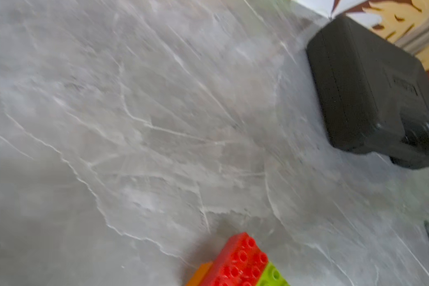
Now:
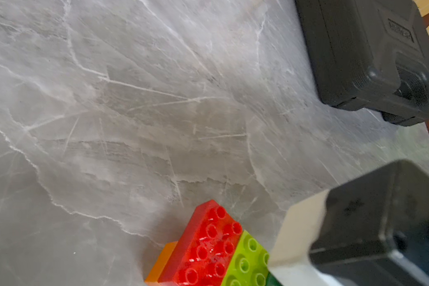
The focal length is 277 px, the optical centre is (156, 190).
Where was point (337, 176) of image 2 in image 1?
[347, 213]
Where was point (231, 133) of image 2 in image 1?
[251, 172]
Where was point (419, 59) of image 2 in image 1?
[423, 111]
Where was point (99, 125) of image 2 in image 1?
[144, 163]
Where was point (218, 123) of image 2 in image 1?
[240, 164]
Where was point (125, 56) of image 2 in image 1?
[165, 107]
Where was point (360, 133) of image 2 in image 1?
[369, 175]
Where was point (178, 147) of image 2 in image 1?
[206, 183]
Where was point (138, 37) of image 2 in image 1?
[175, 91]
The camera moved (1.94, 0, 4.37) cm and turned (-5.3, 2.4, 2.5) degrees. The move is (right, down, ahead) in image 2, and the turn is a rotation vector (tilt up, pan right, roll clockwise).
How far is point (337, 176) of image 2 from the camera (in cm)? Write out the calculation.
Match in image 1: (347, 213)
Lens distortion: small
Without the rotation = (347, 213) rotated by (5.3, -2.4, -2.5) degrees = (330, 179)
Disparity in x = 330 − 337 = -7 px, too small to triangulate
Depth ≈ 34.0 cm
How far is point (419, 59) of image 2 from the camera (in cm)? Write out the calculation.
Match in image 1: (423, 111)
Lens distortion: small, but non-square pixels can throw off triangulation
Depth ≈ 38.4 cm
